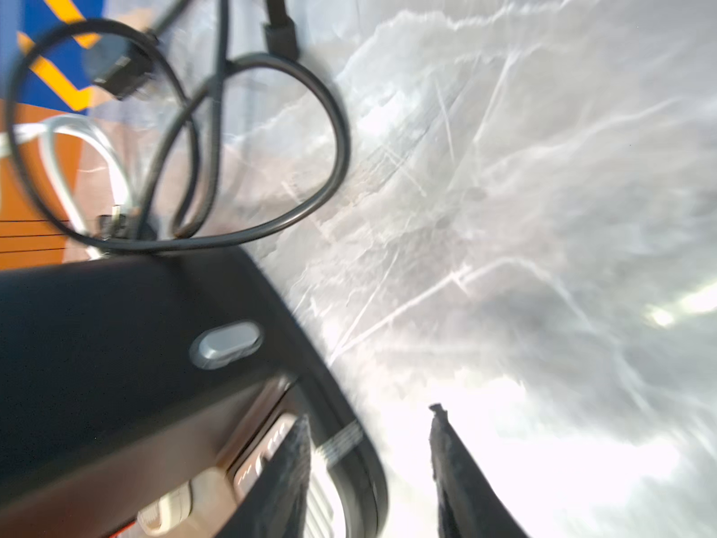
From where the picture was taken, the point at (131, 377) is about 131 millimetres away.
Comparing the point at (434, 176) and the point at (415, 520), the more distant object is the point at (415, 520).
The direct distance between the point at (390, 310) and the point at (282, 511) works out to 92 millimetres.
